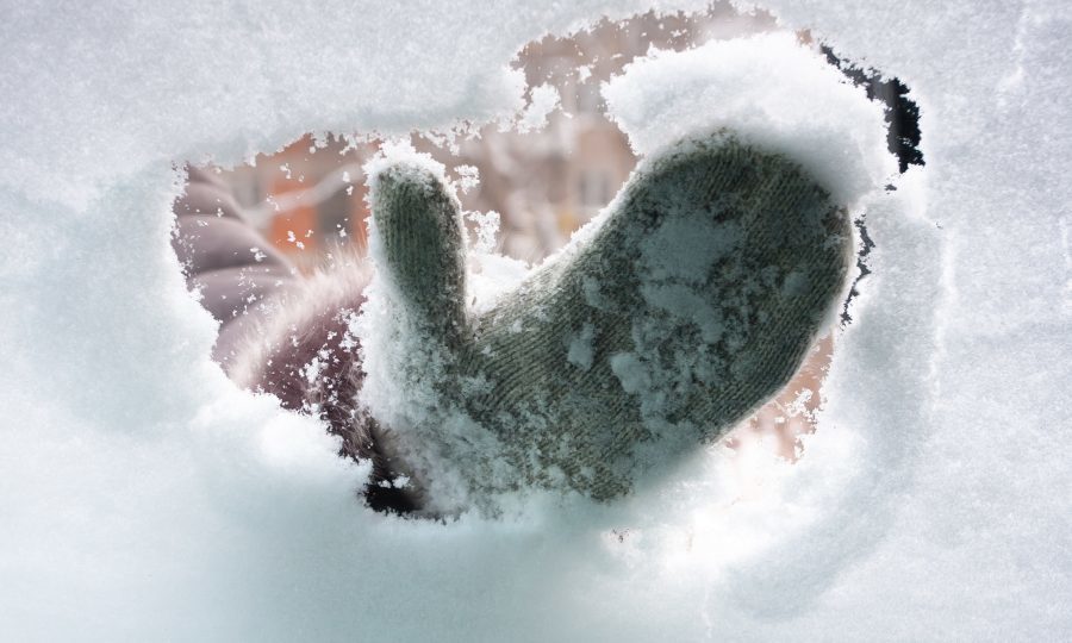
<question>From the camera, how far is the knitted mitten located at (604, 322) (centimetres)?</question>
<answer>around 34.8 cm</answer>
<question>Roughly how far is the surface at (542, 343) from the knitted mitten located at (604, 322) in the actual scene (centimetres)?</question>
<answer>around 2.7 cm</answer>
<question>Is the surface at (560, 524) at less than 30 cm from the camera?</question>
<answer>no</answer>
